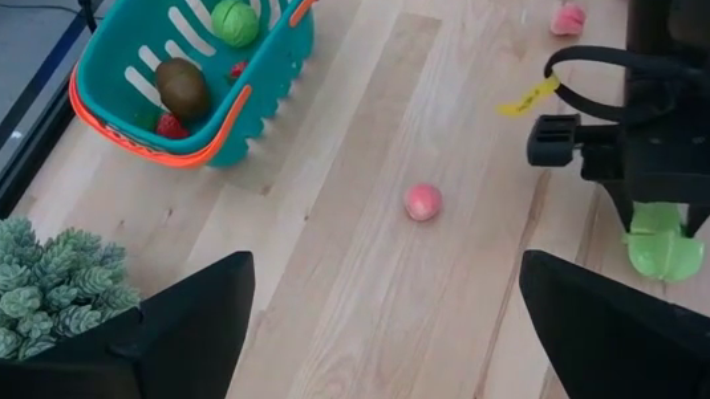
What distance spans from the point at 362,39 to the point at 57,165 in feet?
1.164

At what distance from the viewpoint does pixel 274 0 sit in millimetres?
457

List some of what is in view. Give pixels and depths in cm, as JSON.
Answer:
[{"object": "green ball", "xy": [234, 19], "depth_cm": 44.4}]

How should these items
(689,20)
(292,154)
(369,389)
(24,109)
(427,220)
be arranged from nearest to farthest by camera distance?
1. (689,20)
2. (369,389)
3. (427,220)
4. (292,154)
5. (24,109)

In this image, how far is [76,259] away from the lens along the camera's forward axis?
1.024 ft

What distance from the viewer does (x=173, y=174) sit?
1.432ft

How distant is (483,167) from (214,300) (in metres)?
0.357

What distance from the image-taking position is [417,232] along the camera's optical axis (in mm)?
391

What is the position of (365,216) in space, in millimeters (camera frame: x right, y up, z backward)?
(10, -16, -400)

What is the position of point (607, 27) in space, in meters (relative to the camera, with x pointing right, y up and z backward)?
(0.258, 0.177, -0.437)

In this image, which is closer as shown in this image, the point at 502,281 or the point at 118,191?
the point at 502,281

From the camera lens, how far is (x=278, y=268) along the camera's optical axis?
0.394 m

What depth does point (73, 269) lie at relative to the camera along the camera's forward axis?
31.0 centimetres

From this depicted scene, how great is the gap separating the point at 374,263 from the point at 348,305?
4.4cm

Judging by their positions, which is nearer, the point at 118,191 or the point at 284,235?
the point at 284,235

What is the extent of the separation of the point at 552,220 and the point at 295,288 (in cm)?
23.7

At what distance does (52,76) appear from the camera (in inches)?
62.67

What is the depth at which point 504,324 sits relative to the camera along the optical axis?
0.358 m
